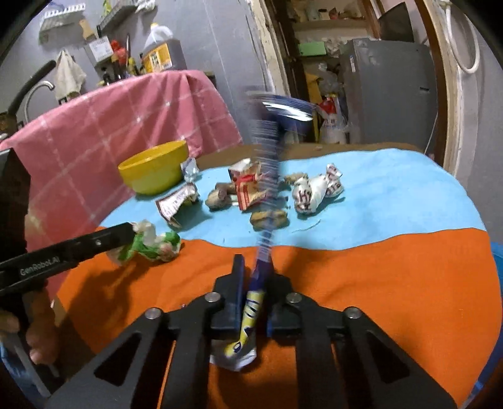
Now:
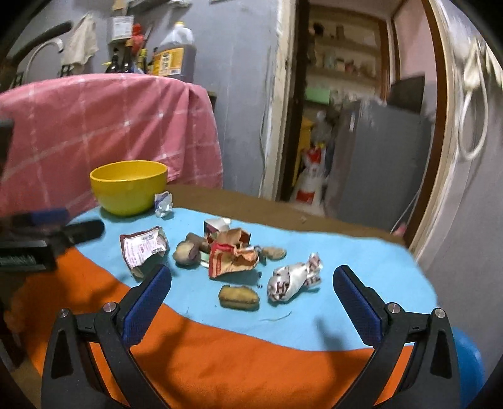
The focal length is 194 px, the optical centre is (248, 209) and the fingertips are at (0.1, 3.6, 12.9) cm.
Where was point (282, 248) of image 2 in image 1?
[302, 172]
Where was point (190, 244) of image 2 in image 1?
[218, 189]
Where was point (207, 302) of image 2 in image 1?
[242, 230]
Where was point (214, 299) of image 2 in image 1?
[247, 226]
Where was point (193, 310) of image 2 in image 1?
[229, 239]
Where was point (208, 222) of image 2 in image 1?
[232, 168]
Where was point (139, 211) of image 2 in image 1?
[170, 184]
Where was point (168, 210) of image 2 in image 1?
[196, 173]
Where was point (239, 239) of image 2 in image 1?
[259, 170]
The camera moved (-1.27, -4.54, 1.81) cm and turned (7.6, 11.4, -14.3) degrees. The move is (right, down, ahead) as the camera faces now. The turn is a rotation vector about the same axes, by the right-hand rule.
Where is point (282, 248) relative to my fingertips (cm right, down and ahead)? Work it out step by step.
In image 1: (302, 172)
Lens distortion: small
Without the rotation = (302, 172) rotated by (-7.6, -11.4, 14.3) degrees = (266, 208)
Parallax in y = 208 − 248 = -40 px
Pixels from centre = 208 − 209 = -1 px
Depth = (focal length × move down − pixels from centre × move ahead) ÷ parallax = (194 × (-4.54) − (-1) × 1.81) ÷ (-40) = (-880.76 − (-1.81)) ÷ (-40) = -878.95 ÷ (-40) = 22.0 cm
Right of the camera = (x − centre x) × depth ÷ focal length = (282 − 248) × 22.0 ÷ 194 = 3.9 cm
Down from the camera = (y − centre y) × depth ÷ focal length = (248 − 209) × 22.0 ÷ 194 = 4.4 cm
From the fingertips = (right, down, depth) − fingertips = (3.9, 4.4, 22.0) − (0.1, 3.6, 12.9) = (3.8, 0.8, 9.1) cm
Between the fingers? no
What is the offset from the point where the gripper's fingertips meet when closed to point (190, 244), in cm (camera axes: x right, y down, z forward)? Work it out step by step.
In image 1: (218, 189)
Lens distortion: small
Without the rotation = (218, 189) rotated by (-7.6, -11.4, 14.3) degrees = (180, 202)
Parallax in y = 202 − 244 = -42 px
Pixels from centre = 202 − 209 = -7 px
Depth = (focal length × move down − pixels from centre × move ahead) ÷ parallax = (194 × (-4.54) − (-7) × 1.81) ÷ (-42) = (-880.76 − (-12.67)) ÷ (-42) = -868.09 ÷ (-42) = 20.7 cm
Right of the camera ≈ -6.5 cm
Down from the camera ≈ 3.9 cm
From the fingertips = (right, down, depth) − fingertips = (-6.5, 3.9, 20.7) − (0.1, 3.6, 12.9) = (-6.6, 0.3, 7.8) cm
Between the fingers? no
